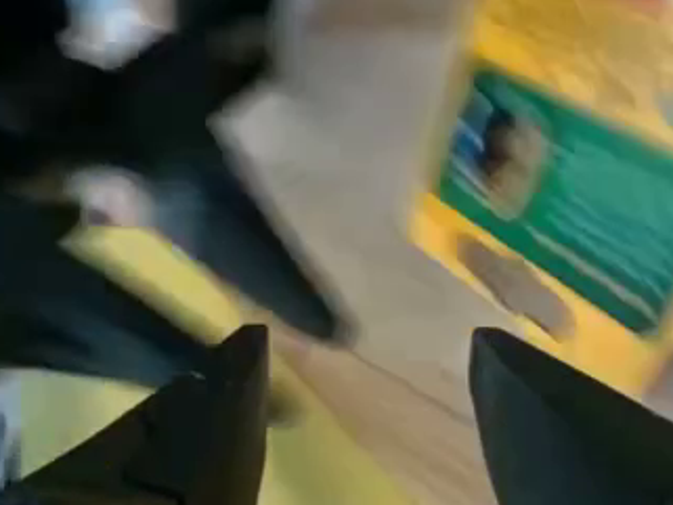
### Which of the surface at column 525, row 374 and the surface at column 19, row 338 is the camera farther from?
The surface at column 19, row 338 is the farther one.

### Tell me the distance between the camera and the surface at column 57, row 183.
Close to 150 millimetres.

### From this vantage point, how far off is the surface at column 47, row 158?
Around 150 millimetres.

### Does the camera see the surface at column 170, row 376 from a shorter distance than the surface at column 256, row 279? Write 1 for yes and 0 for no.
1

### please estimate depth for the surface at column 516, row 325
Its depth is about 161 millimetres.

